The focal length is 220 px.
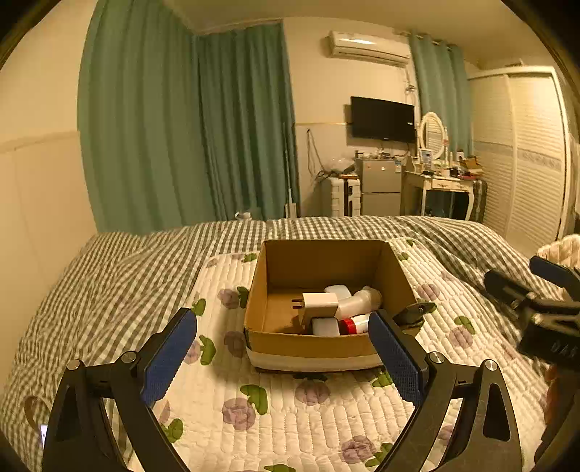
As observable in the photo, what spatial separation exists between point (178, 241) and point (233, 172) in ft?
5.86

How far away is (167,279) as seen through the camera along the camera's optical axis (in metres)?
0.43

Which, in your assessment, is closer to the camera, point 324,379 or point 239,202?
point 324,379

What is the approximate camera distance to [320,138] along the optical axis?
6.589 feet

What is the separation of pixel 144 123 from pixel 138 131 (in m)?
0.06

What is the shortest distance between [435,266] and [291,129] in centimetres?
200.5

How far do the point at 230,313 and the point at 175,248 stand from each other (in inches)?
11.18

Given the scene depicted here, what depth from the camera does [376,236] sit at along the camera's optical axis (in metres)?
0.57

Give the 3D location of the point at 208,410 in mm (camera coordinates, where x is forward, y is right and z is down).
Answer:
(207, -88, 195)

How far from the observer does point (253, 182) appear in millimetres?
2249

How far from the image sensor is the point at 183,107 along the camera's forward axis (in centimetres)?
149.1

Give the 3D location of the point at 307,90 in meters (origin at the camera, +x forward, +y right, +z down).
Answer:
(1.814, 0.262, -1.569)

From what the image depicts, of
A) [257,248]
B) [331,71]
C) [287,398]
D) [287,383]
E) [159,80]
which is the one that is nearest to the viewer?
[287,398]

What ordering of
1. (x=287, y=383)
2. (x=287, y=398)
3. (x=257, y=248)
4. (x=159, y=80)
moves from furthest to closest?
(x=159, y=80) → (x=257, y=248) → (x=287, y=383) → (x=287, y=398)

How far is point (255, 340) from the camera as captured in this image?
0.765ft

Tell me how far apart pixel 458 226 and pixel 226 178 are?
7.049ft

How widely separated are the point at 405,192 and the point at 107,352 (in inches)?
98.97

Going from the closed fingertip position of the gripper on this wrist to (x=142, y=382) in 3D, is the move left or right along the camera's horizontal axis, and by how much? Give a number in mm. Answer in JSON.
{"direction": "left", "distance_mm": 47}

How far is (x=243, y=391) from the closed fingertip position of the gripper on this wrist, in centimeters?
19.4

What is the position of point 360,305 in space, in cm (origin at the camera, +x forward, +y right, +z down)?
(33.9, 12.8, 9.4)

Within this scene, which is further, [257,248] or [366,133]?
[366,133]

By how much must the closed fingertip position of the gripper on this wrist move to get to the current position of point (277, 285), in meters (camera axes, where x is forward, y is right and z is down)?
(0.294, -0.008, 0.036)

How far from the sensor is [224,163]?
2.15m

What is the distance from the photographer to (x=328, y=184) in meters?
1.86

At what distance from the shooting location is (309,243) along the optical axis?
374 mm

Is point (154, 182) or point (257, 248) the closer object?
point (257, 248)

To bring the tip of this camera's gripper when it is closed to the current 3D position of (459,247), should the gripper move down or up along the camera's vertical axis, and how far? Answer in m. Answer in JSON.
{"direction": "up", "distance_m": 0.036}
